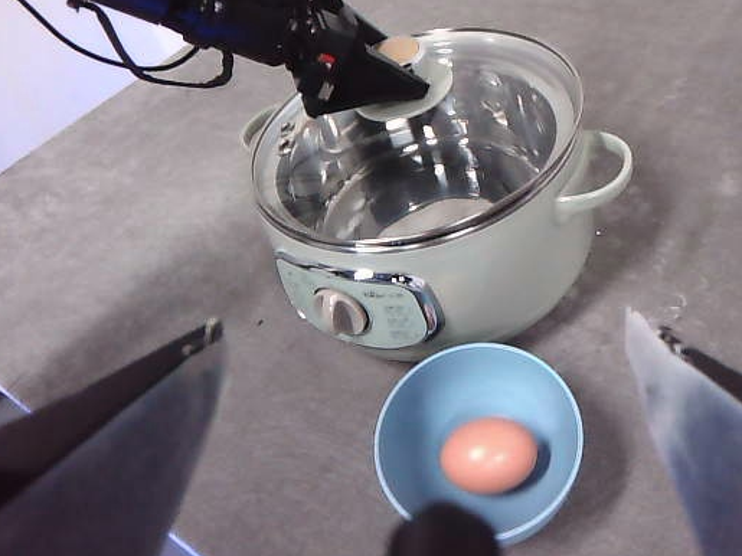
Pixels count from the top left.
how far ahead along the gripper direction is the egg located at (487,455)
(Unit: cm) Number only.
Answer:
18.6
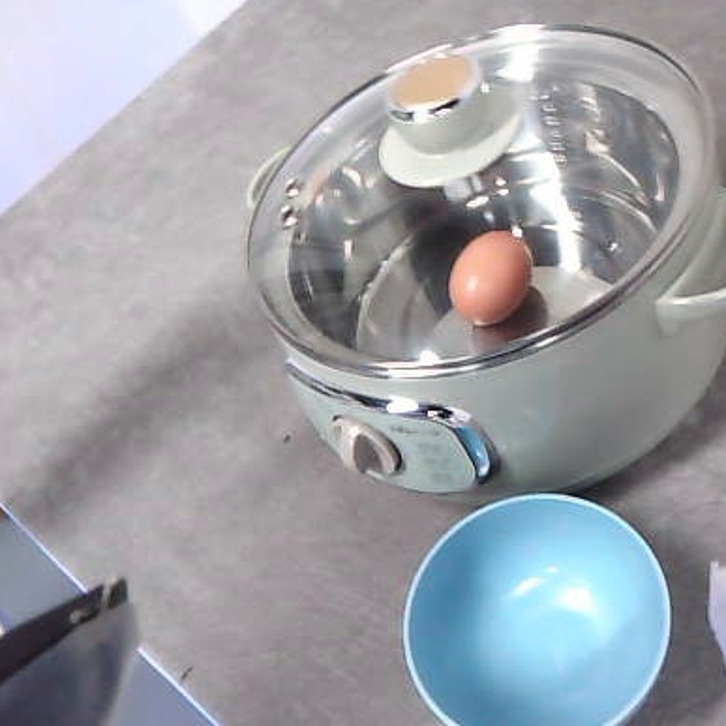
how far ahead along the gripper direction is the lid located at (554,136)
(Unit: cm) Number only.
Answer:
38.3
